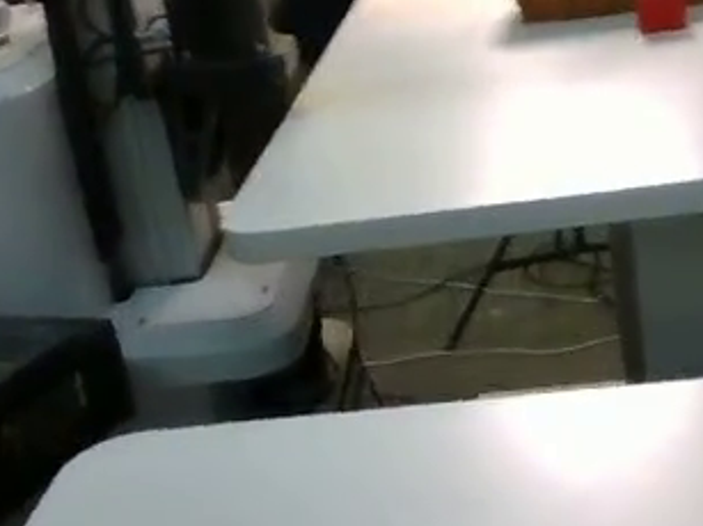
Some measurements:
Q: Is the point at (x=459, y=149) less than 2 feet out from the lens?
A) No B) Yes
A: A) No
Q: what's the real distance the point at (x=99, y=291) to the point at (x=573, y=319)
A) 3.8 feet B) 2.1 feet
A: A) 3.8 feet
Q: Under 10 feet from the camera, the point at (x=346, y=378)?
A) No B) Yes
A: B) Yes
